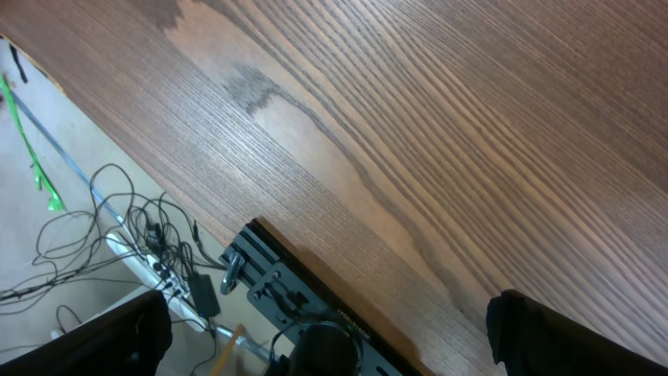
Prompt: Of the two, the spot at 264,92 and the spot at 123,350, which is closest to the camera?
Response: The spot at 123,350 is closer.

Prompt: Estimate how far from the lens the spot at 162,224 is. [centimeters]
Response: 149.6 cm.

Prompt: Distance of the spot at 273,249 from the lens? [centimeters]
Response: The depth is 35.9 cm.

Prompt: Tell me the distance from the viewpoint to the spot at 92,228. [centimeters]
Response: About 162.9 cm.

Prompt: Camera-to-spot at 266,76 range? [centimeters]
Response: 32.6 cm or so.

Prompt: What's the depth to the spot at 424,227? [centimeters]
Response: The camera is 31.8 cm from the spot at 424,227.

